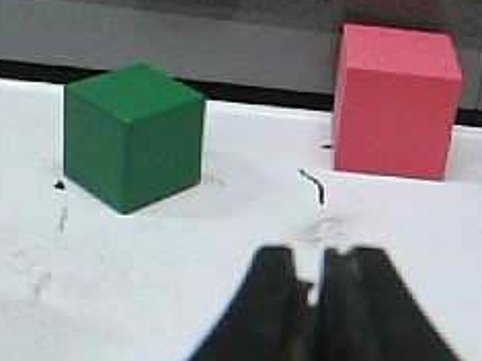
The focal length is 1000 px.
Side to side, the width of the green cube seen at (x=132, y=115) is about 0.06 meters.
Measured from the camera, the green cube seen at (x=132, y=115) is 0.45 meters away.
